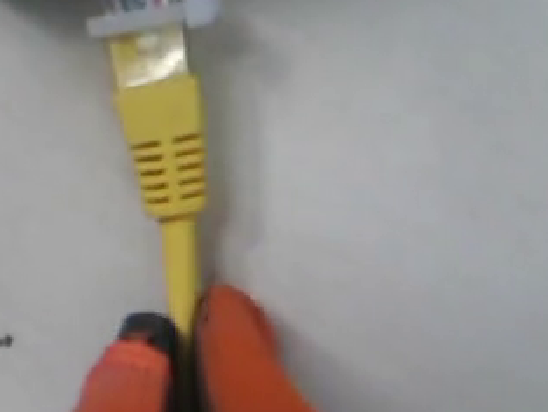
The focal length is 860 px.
depth reading for point (306,386): 14 cm.
point (23,330) distance from viewpoint: 13 cm.
range to point (479,400): 14 cm.
